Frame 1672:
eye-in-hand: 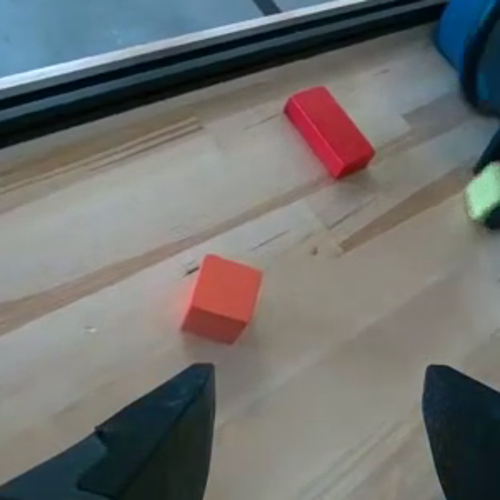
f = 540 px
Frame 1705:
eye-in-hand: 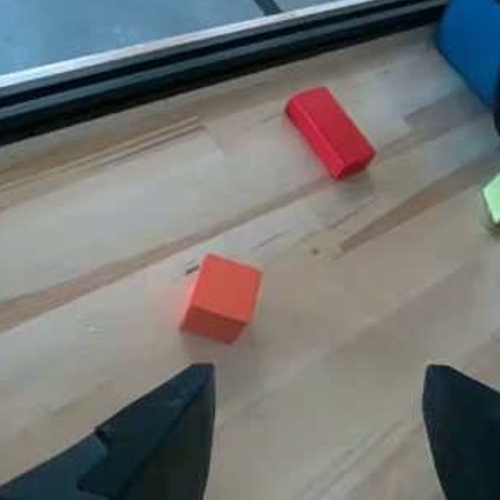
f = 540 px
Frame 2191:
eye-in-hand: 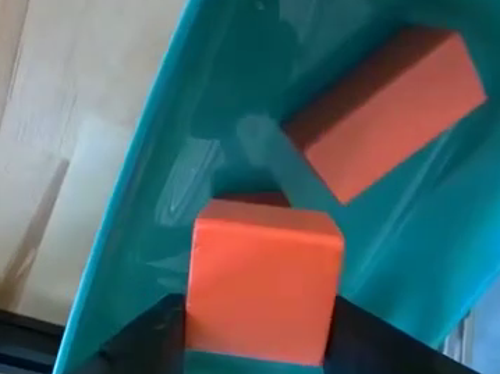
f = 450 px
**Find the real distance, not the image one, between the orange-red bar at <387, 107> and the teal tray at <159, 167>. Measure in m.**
Roughly 0.087m

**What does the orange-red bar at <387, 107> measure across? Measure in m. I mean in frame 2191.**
Roughly 0.036m

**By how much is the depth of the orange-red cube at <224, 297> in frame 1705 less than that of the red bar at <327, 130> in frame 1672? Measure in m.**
0.092m

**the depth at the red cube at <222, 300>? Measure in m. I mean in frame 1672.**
Roughly 0.255m

